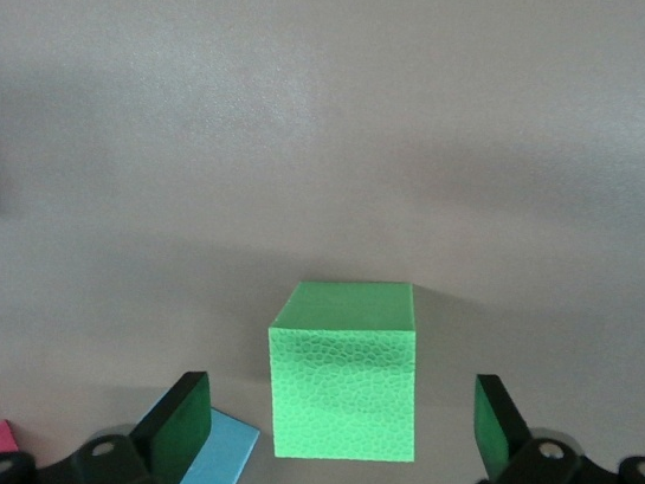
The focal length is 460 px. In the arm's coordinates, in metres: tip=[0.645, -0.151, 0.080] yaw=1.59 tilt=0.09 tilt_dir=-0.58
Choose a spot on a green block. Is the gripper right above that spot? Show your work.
Green block: pixel (341, 337)
Going straight down, the gripper lands at: (348, 369)
Offset right in the picture ≈ -0.002 m
Offset up in the picture ≈ 0.014 m
Picture right, in the arm's axes = (cos(yaw), sin(yaw)) = (cos(1.59), sin(1.59)) = (-0.019, 1.000)
Picture up, in the arm's axes = (-sin(yaw), cos(yaw)) = (-1.000, -0.019)
Move = offset right * picture right + offset up * picture up = -0.002 * (-0.019, 1.000) + 0.014 * (-1.000, -0.019) = (-0.014, -0.002) m
Goal = tip + move = (0.645, -0.151) + (-0.014, -0.002) = (0.631, -0.153) m
Length of the move = sqrt((-0.014)^2 + (-0.002)^2) = 0.014 m
Lined up (within 0.02 m)? 0.014 < 0.02, so yes
